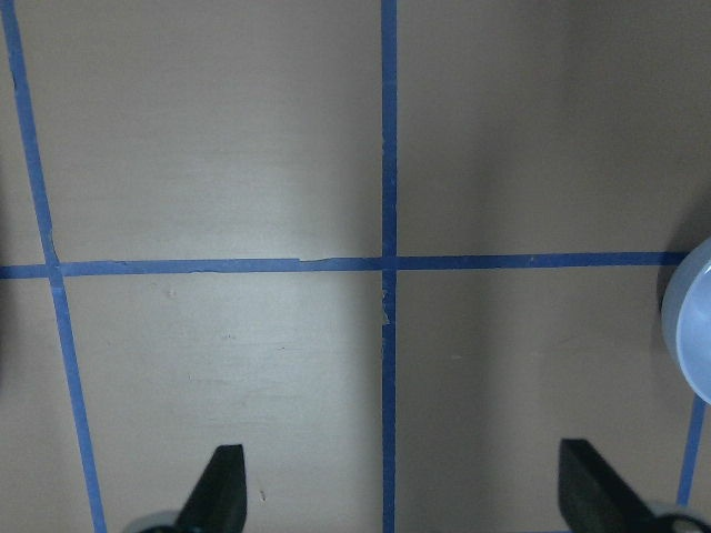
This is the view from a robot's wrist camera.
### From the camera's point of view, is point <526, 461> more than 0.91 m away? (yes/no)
no

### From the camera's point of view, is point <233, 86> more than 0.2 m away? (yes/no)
yes

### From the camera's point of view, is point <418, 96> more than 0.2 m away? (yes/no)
yes

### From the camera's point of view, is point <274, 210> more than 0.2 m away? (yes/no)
yes

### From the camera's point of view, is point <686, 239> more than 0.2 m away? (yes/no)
yes

